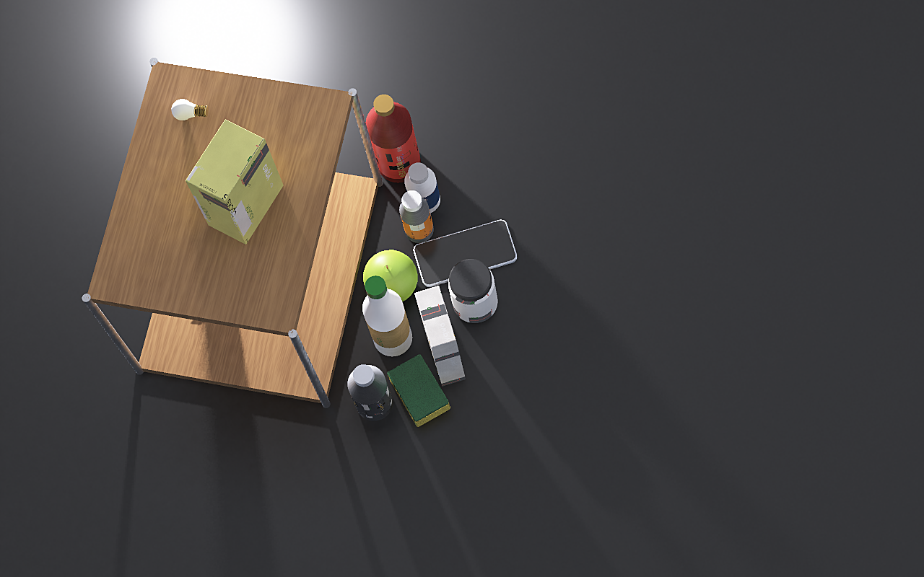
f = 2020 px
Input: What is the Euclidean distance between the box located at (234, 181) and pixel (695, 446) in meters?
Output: 0.82
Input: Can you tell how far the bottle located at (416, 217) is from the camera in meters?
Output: 3.06
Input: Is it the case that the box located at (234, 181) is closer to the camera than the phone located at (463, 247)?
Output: yes
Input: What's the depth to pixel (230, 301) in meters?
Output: 2.79
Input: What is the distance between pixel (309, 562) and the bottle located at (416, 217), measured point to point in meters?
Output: 0.54
